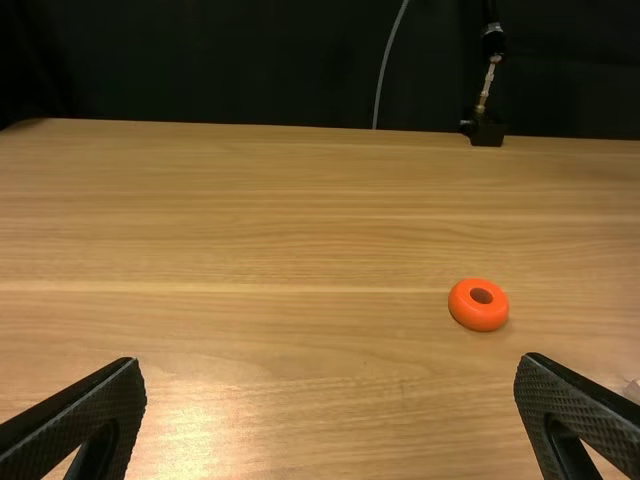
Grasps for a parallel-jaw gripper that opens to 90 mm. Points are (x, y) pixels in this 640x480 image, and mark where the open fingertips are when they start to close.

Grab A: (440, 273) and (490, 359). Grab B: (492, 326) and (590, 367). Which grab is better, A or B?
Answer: A

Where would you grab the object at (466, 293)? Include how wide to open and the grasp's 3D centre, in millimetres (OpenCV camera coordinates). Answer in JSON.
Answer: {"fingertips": [[434, 294], [519, 330]], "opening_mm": 65, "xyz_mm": [115, 56, 295]}

